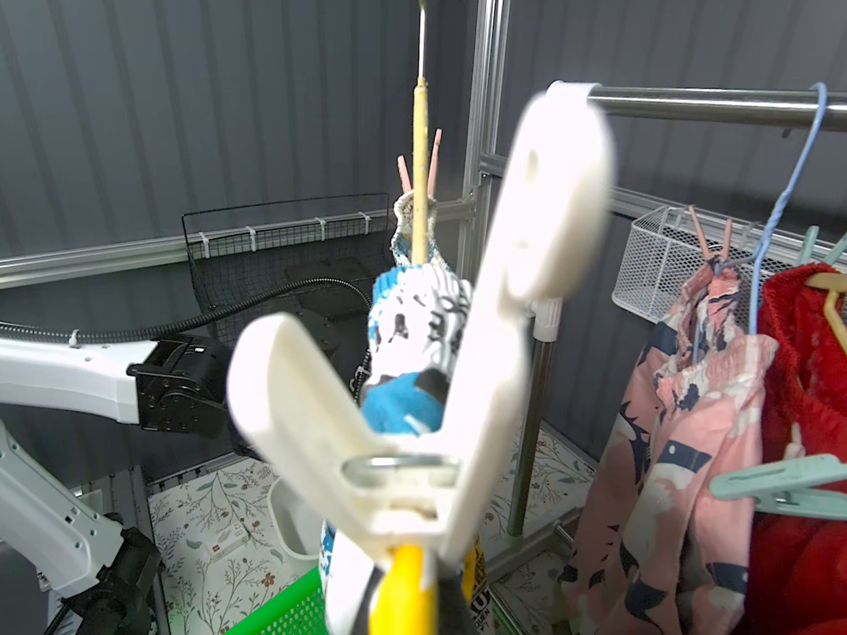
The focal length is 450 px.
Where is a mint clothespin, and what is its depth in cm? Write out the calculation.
Pixel: (800, 478)
Endpoints: (801, 456), (812, 517)
Size in the image = √((812 - 801)² + (517 - 456)²) = 62 px
Physical size ≈ 3.0 cm
Distance from the camera = focal length × physical size / size in the image = 450 × 3.0 / 62 = 21.8 cm
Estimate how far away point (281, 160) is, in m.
0.754
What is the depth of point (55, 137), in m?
0.590
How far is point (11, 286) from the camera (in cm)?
61.9
